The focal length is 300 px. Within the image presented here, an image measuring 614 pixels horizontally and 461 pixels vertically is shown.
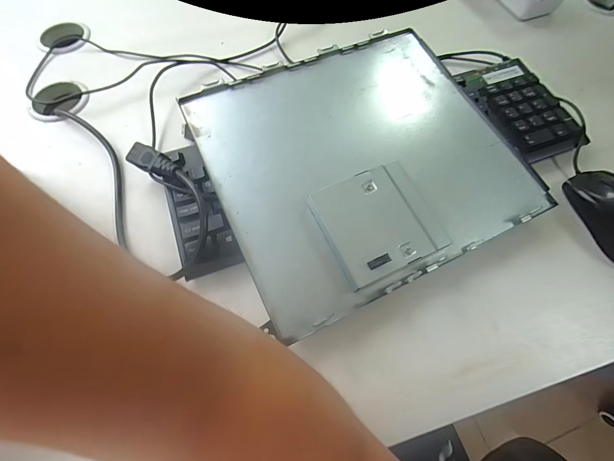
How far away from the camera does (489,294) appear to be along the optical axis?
0.897ft

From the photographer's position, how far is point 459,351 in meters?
0.256

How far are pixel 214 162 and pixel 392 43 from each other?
0.258m

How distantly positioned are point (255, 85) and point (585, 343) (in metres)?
0.398

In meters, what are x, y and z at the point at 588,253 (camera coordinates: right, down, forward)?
(0.273, 0.023, 0.289)

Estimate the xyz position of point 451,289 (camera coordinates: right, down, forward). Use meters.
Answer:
(0.134, 0.054, 0.276)

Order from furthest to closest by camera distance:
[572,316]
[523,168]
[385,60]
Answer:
1. [385,60]
2. [523,168]
3. [572,316]

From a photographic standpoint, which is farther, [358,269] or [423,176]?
[423,176]

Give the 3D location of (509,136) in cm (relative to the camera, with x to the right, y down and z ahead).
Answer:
(21.6, -10.1, 31.7)

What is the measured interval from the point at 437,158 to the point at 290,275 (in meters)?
0.187

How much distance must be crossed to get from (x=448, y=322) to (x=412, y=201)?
0.114 metres

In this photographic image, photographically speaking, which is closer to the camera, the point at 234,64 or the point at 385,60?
the point at 385,60

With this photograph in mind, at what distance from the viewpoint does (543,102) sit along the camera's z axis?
0.336 meters

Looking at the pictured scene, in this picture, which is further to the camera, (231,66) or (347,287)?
(231,66)

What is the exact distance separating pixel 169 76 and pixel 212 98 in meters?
0.083

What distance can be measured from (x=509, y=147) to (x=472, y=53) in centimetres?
17.0

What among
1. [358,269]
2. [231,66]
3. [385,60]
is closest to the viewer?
[358,269]

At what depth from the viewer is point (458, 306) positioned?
0.273 metres

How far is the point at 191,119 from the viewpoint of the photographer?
11.89 inches

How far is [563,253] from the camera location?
29.3 centimetres

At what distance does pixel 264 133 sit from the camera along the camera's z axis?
0.311 m

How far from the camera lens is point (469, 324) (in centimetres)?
26.5

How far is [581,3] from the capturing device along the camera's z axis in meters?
0.475
